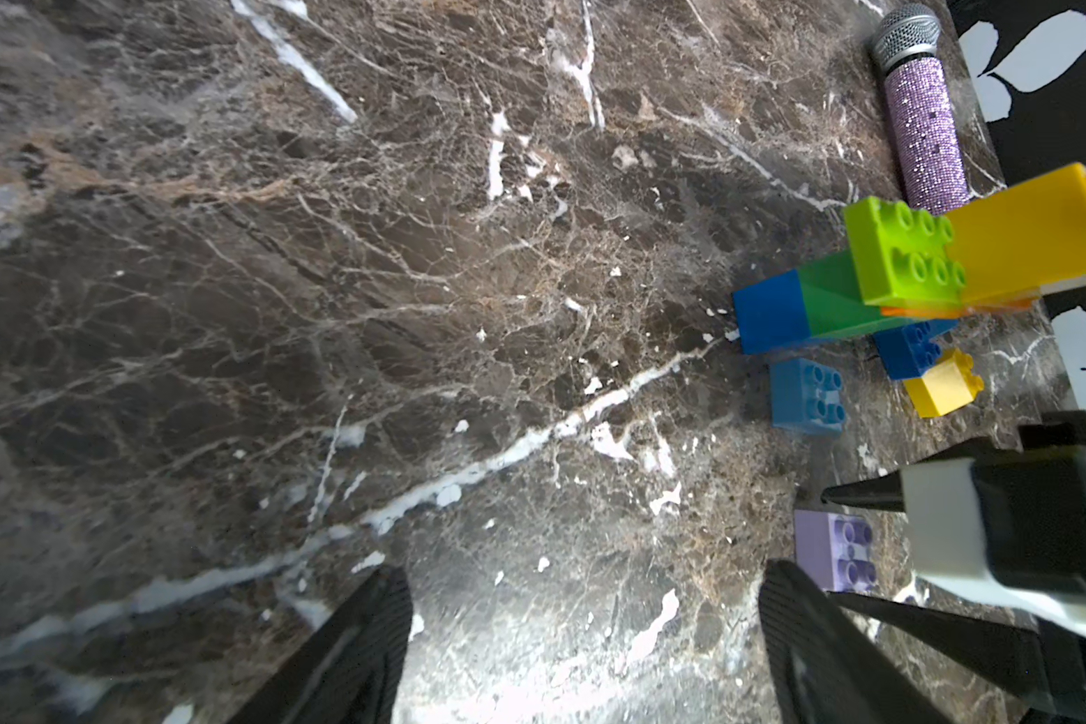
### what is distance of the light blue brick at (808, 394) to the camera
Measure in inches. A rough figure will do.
9 in

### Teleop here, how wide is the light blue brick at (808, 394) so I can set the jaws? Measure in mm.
37 mm

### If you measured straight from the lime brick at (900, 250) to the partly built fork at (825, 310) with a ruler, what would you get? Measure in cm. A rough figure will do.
6 cm

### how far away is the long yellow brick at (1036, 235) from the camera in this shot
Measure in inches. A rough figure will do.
6 in

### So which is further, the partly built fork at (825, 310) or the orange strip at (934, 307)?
The partly built fork

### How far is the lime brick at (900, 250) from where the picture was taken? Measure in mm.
150 mm

